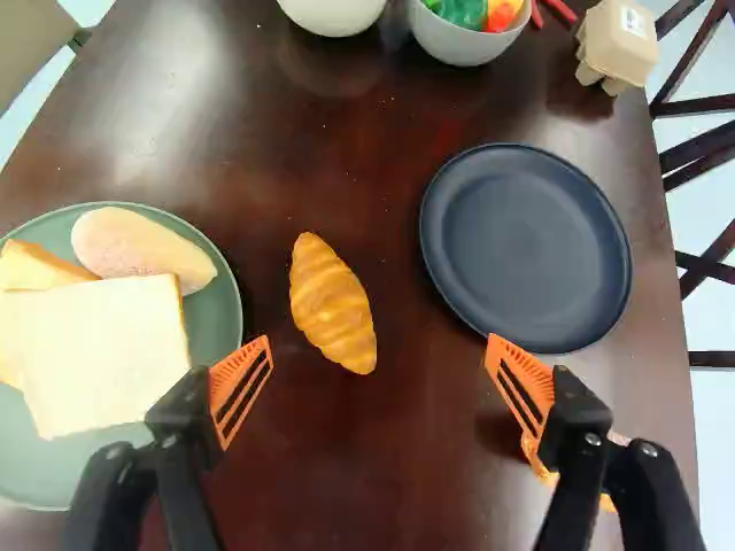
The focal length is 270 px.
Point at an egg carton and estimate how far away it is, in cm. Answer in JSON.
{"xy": [617, 47], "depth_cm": 35.9}
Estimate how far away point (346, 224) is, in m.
0.302
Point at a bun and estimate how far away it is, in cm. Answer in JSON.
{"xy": [141, 248], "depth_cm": 20.8}
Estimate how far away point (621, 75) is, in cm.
37.6
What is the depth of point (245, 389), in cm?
14.6
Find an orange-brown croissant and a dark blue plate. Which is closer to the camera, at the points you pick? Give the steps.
Orange-brown croissant: pixel (331, 303), depth ≈ 23.2 cm
Dark blue plate: pixel (525, 246), depth ≈ 32.1 cm
Comparison: 23.2 < 32.1
Answer: orange-brown croissant
